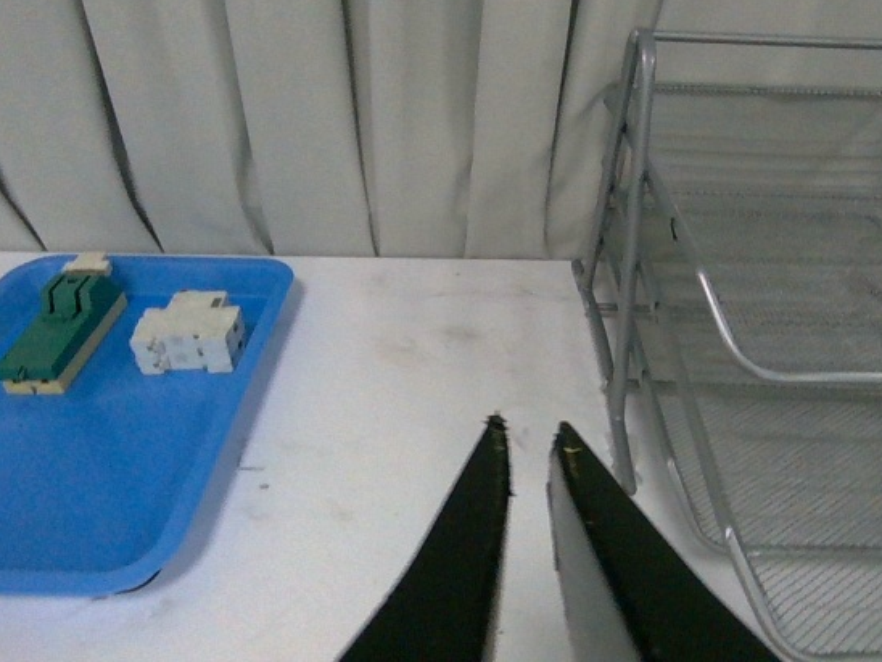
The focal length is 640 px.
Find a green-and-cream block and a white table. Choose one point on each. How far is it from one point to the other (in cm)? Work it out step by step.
Green-and-cream block: pixel (60, 326), depth ~ 51.3 cm
White table: pixel (416, 372), depth ~ 52.4 cm
Difference across the image ~ 28.9 cm
Depth difference = 52.4 - 51.3 = 1.1 cm
Total distance = sqrt(difference across the image**2 + depth difference**2) = sqrt(28.9**2 + 1.1**2) = 28.9 cm
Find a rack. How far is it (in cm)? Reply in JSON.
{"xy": [639, 210], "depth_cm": 41.7}
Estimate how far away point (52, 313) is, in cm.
52.3
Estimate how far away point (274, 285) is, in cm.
58.8
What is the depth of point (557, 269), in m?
0.658
